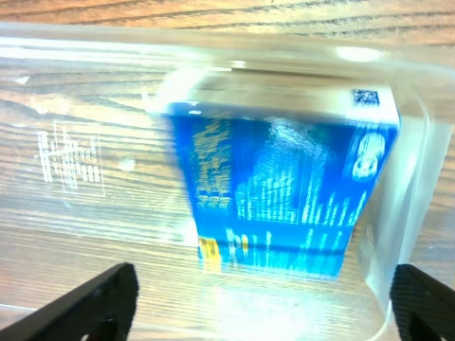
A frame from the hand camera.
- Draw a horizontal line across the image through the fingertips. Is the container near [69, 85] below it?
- No
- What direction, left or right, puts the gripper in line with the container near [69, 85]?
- Left
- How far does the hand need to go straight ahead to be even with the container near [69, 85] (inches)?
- 4.8 in
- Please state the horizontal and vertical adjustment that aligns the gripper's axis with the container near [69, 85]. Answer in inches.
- 4.7 in left and 1.6 in up
